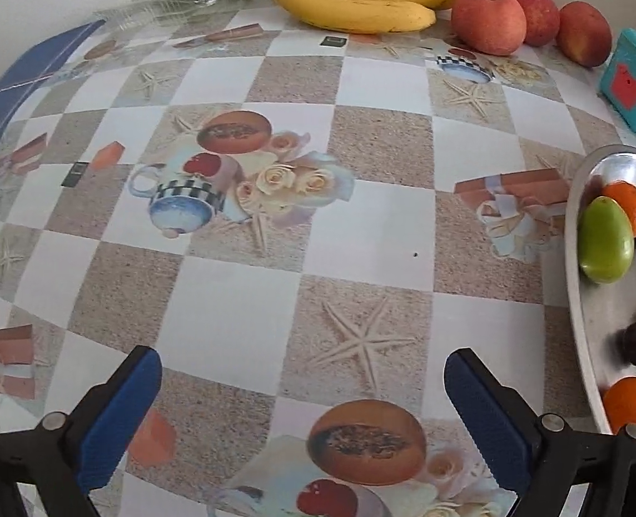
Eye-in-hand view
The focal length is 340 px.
So how far away from us is the plate near <583, 323> in this picture?
Approximately 118 mm
please estimate depth for the spot at pixel <267, 104>
Approximately 225 mm
Please determine how far apart the plate near <583, 323> and the spot at pixel <276, 277> are.
Approximately 153 mm
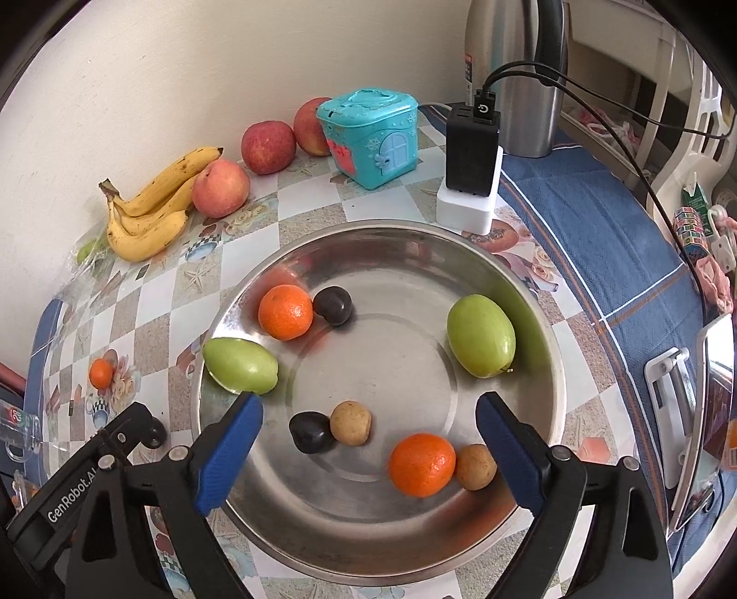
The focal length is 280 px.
So how far away from us is the steel kettle near <525, 111> in this picture?
Approximately 224 mm
please estimate depth for the steel bowl near <378, 244>
Approximately 204 mm
Please determine how far apart the steel bowl near <378, 244> and the white block near <467, 209> are.
Approximately 79 mm
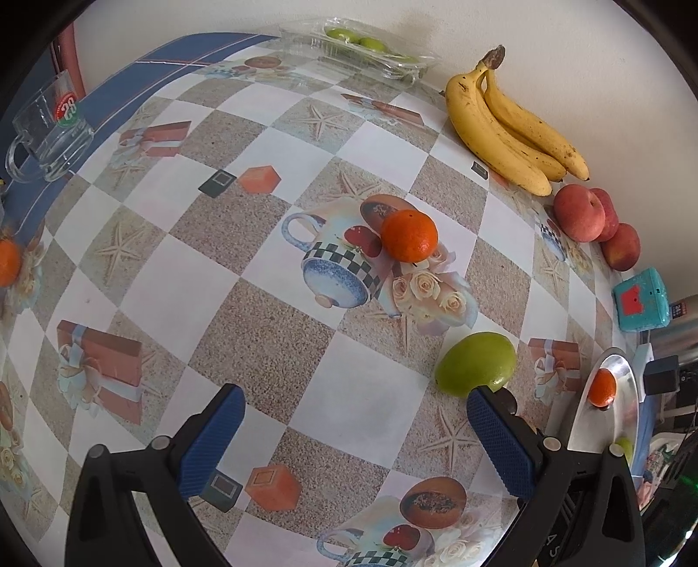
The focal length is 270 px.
So how far away from us is the spot at pixel <196, 404> in this picture?
Approximately 125 mm
please estimate depth for the green apple near <477, 363>
Approximately 138 mm
Please determine how far apart the spot at pixel <499, 381> and the green apple near <477, 363> are.
Approximately 21 mm
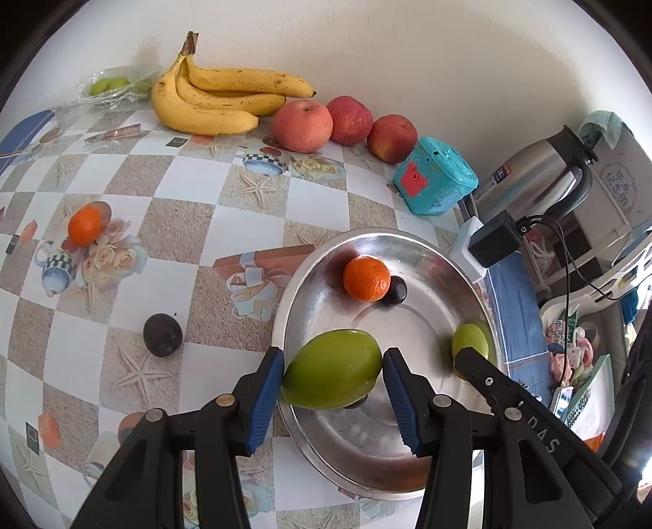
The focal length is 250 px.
So how far away from us is the checked tablecloth near <196, 212> in this picture?
Approximately 194 mm
please estimate depth for the spot at pixel <216, 303>
Approximately 173 mm
Please determine how far apart the large green mango near <332, 368> and the checked tablecloth near <196, 212> are.
Approximately 181 mm
